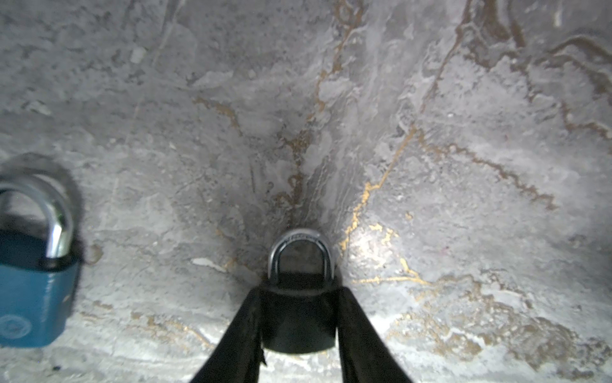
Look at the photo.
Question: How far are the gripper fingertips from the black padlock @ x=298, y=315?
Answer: 1.3 cm

